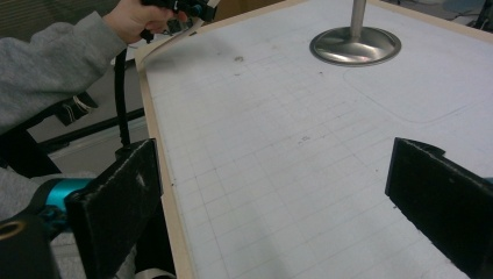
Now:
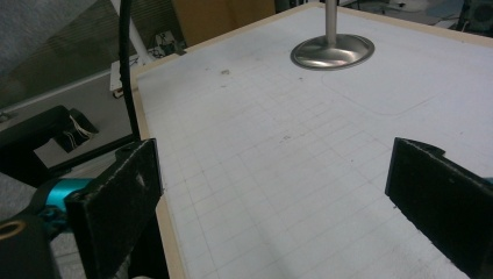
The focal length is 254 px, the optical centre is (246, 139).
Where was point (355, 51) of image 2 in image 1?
[380, 48]
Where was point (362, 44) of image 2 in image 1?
[388, 41]
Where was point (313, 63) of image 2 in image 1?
[334, 57]
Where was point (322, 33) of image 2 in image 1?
[346, 24]
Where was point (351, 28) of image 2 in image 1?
[376, 21]
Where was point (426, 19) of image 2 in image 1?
[443, 13]
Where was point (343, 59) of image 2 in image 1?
[367, 56]
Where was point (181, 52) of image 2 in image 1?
[191, 32]
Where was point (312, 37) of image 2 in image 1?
[333, 28]
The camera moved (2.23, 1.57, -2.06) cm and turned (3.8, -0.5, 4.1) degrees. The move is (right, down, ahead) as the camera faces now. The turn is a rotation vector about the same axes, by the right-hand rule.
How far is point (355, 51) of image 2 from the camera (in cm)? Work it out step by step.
Match in image 1: (380, 48)
Lens distortion: small
With the camera's turn undone = (380, 48) rotated by (-3.8, 0.5, -4.1) degrees = (374, 57)
Disparity in x = 374 - 355 = 19 px
Pixels from centre = 374 - 246 = 128 px
Depth = (focal length · move right - pixels from centre · move ahead) / disparity = (254 · 2.23 - 128 · (-2.06)) / 19 = (566.42 - (-263.68)) / 19 = 830.1 / 19 = 43.7 cm
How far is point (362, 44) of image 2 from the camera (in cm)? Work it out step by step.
Match in image 1: (388, 41)
Lens distortion: small
With the camera's turn undone = (388, 41) rotated by (-3.8, 0.5, -4.1) degrees = (381, 50)
Disparity in x = 381 - 362 = 19 px
Pixels from centre = 381 - 246 = 135 px
Depth = (focal length · move right - pixels from centre · move ahead) / disparity = (254 · 2.23 - 135 · (-2.06)) / 19 = (566.42 - (-278.1)) / 19 = 844.52 / 19 = 44.4 cm
